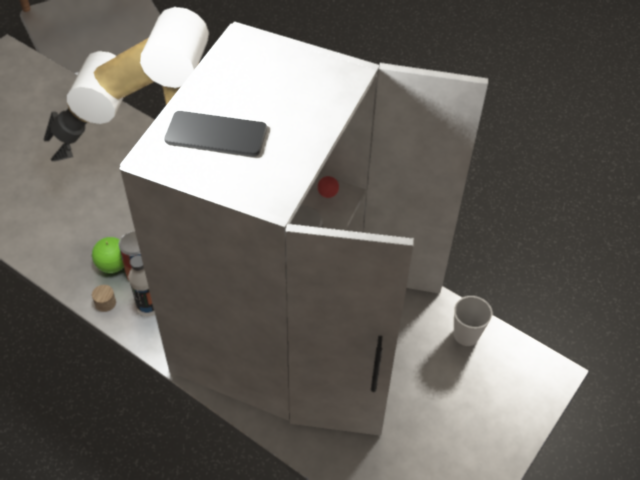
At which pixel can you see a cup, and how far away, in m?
(471, 316), 1.893 m

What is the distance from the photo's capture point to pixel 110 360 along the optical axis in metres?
2.716

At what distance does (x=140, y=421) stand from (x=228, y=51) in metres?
1.438

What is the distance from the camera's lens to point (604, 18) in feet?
12.479

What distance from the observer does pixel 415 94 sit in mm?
1518

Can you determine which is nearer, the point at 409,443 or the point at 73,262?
the point at 409,443

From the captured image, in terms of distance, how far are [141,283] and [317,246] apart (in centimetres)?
65.5

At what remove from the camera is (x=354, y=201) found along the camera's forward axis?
5.602ft

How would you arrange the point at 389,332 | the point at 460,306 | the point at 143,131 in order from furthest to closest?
the point at 143,131
the point at 460,306
the point at 389,332

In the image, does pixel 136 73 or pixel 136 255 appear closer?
pixel 136 73

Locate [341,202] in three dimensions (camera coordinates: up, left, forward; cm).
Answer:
(7.3, -4.2, 170.5)

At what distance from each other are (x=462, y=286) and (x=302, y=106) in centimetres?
161.4

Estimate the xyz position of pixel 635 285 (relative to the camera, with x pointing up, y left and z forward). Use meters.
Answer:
(-0.153, -1.061, 2.928)

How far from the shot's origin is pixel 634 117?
342.6 centimetres

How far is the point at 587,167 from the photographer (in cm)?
325.7

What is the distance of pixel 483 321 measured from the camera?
1.870 metres

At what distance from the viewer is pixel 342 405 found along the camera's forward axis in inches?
65.66

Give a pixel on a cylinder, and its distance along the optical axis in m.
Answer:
(104, 298), 1.895 m

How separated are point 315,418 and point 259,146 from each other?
24.67 inches
